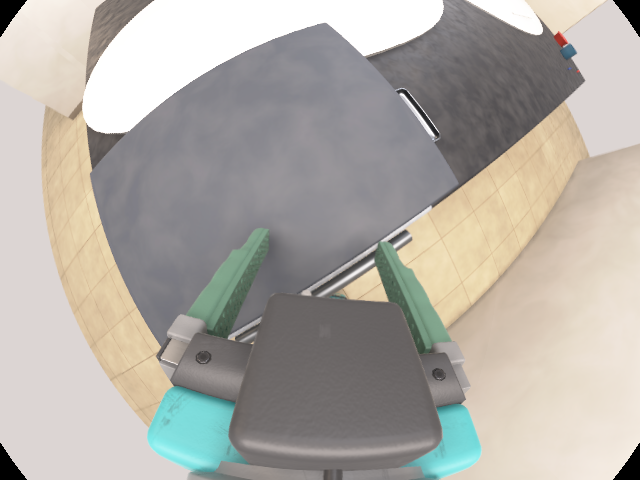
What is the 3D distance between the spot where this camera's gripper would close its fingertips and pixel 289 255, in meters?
0.037

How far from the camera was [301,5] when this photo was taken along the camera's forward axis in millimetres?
344

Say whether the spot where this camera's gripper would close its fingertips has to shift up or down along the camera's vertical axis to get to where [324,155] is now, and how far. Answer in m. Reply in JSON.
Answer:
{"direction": "up", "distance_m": 0.079}

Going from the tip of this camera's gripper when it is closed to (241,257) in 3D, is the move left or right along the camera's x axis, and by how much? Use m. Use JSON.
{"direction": "left", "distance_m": 0.046}

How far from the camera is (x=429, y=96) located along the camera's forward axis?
38.9 centimetres

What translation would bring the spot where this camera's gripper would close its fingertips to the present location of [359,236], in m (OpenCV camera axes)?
(0.032, -0.007, 0.026)

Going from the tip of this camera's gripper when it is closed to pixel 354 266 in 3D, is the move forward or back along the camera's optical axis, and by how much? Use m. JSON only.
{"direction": "forward", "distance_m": 0.069}

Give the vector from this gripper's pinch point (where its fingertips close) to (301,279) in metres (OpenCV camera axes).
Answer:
(-0.018, 0.030, 0.023)

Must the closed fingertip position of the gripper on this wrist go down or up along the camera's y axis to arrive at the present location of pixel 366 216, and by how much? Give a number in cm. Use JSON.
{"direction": "up", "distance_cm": 2.4}

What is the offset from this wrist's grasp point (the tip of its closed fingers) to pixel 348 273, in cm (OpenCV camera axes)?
(2.7, 3.1, 6.7)

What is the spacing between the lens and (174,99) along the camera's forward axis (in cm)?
18.3

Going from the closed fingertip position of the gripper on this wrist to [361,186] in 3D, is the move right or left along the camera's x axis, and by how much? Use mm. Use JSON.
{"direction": "right", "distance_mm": 34}

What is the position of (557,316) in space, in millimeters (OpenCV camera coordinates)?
(1124, 362, 611)

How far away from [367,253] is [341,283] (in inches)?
1.65

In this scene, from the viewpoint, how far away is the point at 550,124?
4.318 ft

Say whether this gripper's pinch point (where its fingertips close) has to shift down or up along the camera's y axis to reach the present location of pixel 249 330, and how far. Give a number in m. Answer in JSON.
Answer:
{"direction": "down", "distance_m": 0.097}

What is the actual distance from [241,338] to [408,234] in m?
0.219

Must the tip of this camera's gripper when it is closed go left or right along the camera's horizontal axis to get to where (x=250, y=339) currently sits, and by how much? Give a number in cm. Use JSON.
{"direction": "left", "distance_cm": 7.9}

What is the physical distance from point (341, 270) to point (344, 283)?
0.021 metres

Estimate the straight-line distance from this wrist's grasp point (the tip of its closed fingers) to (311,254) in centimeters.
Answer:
2.7
